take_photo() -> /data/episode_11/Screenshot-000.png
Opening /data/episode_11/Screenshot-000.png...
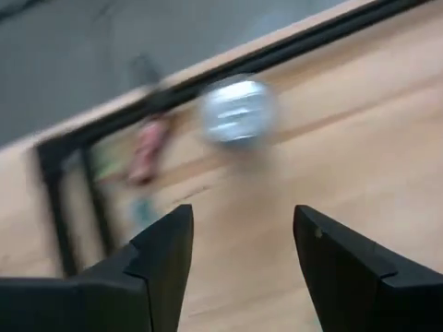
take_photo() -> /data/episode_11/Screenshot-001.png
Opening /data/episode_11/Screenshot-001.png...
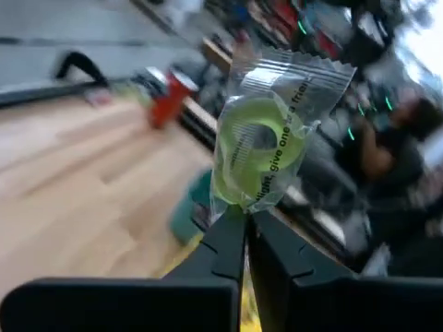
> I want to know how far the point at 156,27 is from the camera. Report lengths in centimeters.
About 422.4 cm.
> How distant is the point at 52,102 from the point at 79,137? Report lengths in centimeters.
About 8.1 cm, straight-line.
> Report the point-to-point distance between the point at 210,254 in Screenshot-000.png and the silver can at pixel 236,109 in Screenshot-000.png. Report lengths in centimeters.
That's roughly 18.0 cm.
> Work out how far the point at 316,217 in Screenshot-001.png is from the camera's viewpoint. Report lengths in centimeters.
It's 79.4 cm away.
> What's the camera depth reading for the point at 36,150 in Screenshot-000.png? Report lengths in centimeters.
Its depth is about 38.6 cm.
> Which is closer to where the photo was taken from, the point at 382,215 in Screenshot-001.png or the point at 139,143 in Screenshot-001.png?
The point at 139,143 in Screenshot-001.png.
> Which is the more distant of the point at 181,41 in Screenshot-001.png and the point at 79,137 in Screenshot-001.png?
Farther: the point at 181,41 in Screenshot-001.png
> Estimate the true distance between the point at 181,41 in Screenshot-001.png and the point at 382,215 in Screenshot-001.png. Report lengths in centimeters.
Estimated: 433.2 cm.
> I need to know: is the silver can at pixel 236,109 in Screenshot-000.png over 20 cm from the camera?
Yes
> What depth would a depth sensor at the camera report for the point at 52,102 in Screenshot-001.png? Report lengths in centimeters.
The camera is 50.1 cm from the point at 52,102 in Screenshot-001.png.
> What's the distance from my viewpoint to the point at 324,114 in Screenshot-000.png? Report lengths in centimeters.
About 35.3 cm.
